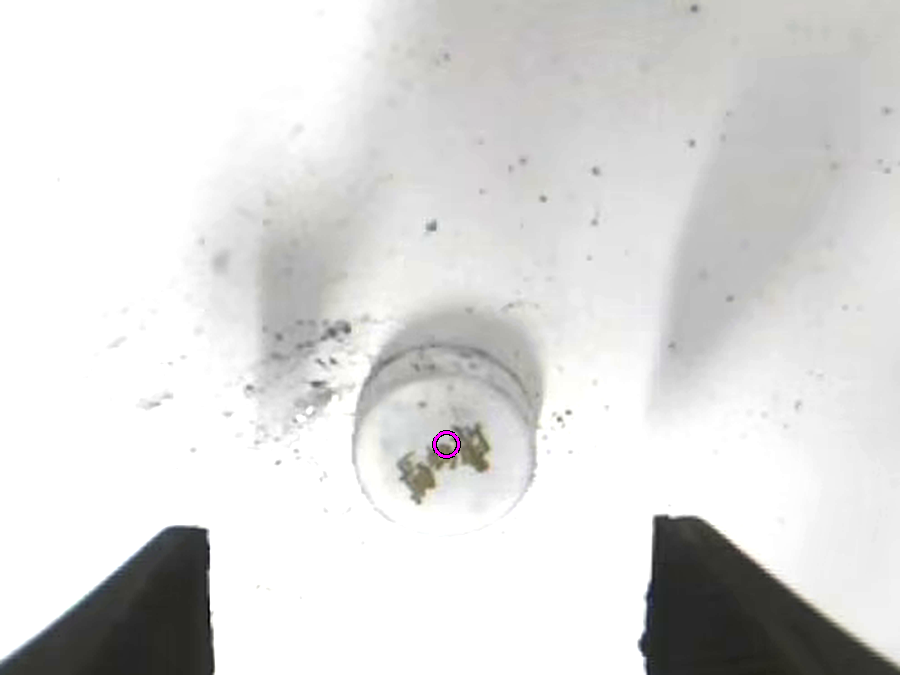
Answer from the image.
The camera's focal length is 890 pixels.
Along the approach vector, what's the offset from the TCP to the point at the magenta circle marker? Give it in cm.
~2.2 centimetres

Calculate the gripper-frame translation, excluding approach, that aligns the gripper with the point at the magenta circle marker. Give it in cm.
Right: 0.3 centimetres, up: 1.1 centimetres

